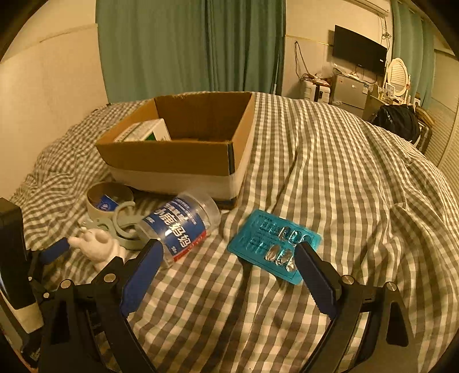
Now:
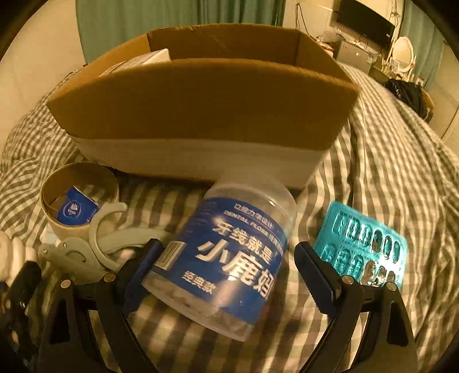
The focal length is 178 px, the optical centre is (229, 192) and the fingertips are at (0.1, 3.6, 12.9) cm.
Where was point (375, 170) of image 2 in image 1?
[306, 188]
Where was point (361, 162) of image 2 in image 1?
[290, 183]
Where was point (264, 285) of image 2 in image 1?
[183, 241]
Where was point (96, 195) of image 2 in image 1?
[118, 202]
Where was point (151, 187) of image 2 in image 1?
[152, 199]
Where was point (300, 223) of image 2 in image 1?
[233, 221]
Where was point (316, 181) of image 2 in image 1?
[249, 198]
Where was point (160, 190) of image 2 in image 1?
[157, 201]
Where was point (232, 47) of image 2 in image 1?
[207, 109]
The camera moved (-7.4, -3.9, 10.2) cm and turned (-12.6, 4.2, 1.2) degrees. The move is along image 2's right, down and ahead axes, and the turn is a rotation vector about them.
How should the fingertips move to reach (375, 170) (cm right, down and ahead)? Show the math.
Match in image 1: (306, 188)
Lens distortion: too large to triangulate
Depth by eye ~ 15.4 cm
Right of the camera ~ 17.3 cm
Down from the camera ~ -2.5 cm
Offset = (right, down, depth) - fingertips = (17.3, -2.5, 15.4) - (0.1, 3.6, 12.9) = (17.2, -6.1, 2.5) cm
Is that point where the fingertips would close? no
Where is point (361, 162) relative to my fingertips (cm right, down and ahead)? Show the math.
Match in image 1: (290, 183)
Lens distortion: too large to triangulate
Depth by eye ~ 15.6 cm
Right of the camera ~ 14.9 cm
Down from the camera ~ -3.4 cm
Offset = (right, down, depth) - fingertips = (14.9, -3.4, 15.6) - (0.1, 3.6, 12.9) = (14.8, -7.0, 2.7) cm
Is that point where the fingertips would close? no
